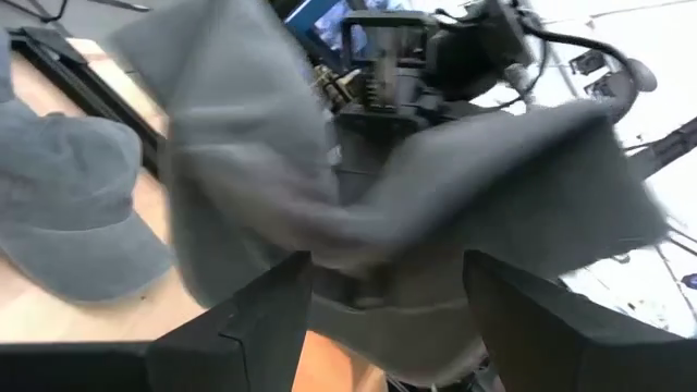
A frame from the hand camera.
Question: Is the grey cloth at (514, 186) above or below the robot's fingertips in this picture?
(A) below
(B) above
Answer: (B)

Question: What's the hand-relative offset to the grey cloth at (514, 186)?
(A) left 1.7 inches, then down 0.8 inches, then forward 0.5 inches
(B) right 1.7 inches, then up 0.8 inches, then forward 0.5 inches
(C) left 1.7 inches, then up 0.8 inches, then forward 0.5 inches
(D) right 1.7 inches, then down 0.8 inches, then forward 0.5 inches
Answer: (B)

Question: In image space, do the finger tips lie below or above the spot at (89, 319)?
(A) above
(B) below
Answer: (A)

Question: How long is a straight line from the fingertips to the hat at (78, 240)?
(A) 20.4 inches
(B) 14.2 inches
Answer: (B)

